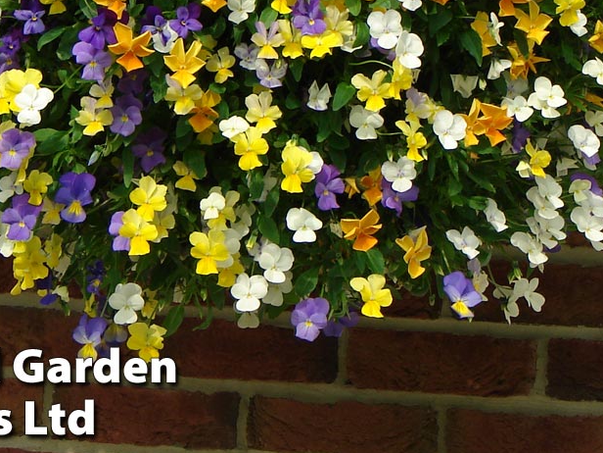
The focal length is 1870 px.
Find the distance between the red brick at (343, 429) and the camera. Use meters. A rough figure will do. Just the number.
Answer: 2.13
